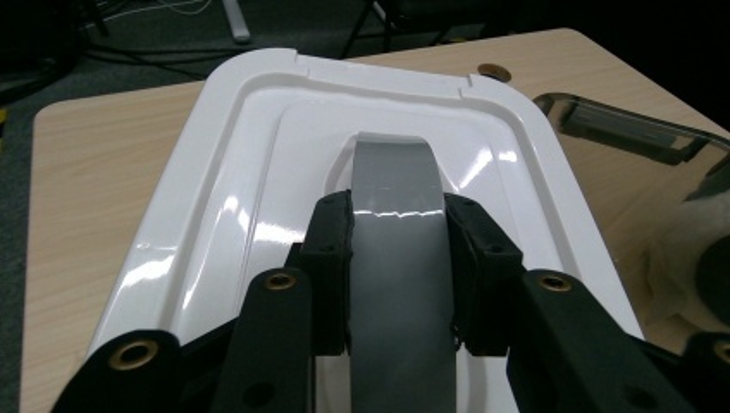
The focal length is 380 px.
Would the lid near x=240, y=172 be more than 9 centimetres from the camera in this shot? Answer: Yes
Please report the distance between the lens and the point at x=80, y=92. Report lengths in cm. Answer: 130.1 centimetres
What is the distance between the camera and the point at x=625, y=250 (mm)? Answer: 359 millimetres
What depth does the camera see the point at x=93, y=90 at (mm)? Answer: 1313 millimetres
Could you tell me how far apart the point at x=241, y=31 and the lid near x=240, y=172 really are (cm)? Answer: 173.4 centimetres
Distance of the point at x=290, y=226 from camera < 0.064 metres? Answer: No
